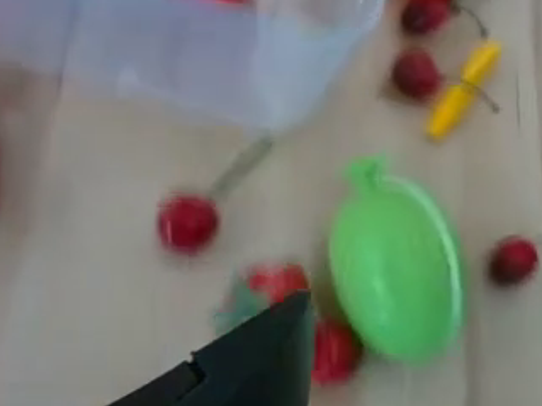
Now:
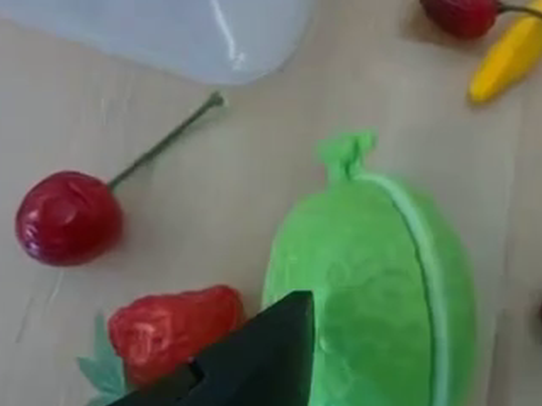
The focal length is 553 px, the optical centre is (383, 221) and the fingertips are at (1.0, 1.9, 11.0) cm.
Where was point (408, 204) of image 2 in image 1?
[423, 198]
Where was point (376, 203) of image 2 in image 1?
[402, 197]
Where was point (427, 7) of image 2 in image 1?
[396, 81]
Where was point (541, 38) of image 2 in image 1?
[467, 97]
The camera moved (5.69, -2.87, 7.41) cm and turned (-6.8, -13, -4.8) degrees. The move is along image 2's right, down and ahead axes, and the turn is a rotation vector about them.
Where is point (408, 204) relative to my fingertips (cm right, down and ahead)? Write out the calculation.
Match in image 1: (423, 198)
Lens distortion: small
Corrected for the turn = (423, 198) rotated by (6.8, 13, 4.8) degrees = (560, 138)
Parallax in x = 560 − 408 = 152 px
Pixels from centre = 560 − 383 = 177 px
Depth = (focal length × move right − pixels from centre × move ahead) / parallax = (553 × 5.69 − 177 × 7.41) / 152 = (3146.57 − 1311.57) / 152 = 1835 / 152 = 12.1 cm
Right of the camera = (x − centre x) × depth / focal length = (408 − 383) × 12.1 / 553 = 0.5 cm
Down from the camera = (y − centre y) × depth / focal length = (204 − 221) × 12.1 / 553 = -0.4 cm
From the fingertips = (right, down, depth) − fingertips = (0.5, -0.4, 12.1) − (1.0, 1.9, 11.0) = (-0.5, -2.3, 1.1) cm
Between the fingers? no
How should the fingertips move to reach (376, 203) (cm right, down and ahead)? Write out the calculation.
Match in image 1: (402, 197)
Lens distortion: small
Corrected for the turn = (402, 197) rotated by (6.8, 13, 4.8) degrees = (537, 136)
Parallax in x = 537 − 376 = 161 px
Pixels from centre = 537 − 383 = 154 px
Depth = (focal length × move right − pixels from centre × move ahead) / parallax = (553 × 5.69 − 154 × 7.41) / 161 = (3146.57 − 1141.14) / 161 = 2005.43 / 161 = 12.5 cm
Right of the camera = (x − centre x) × depth / focal length = (376 − 383) × 12.5 / 553 = -0.2 cm
Down from the camera = (y − centre y) × depth / focal length = (203 − 221) × 12.5 / 553 = -0.4 cm
From the fingertips = (right, down, depth) − fingertips = (-0.2, -0.4, 12.5) − (1.0, 1.9, 11.0) = (-1.2, -2.3, 1.5) cm
Between the fingers? no
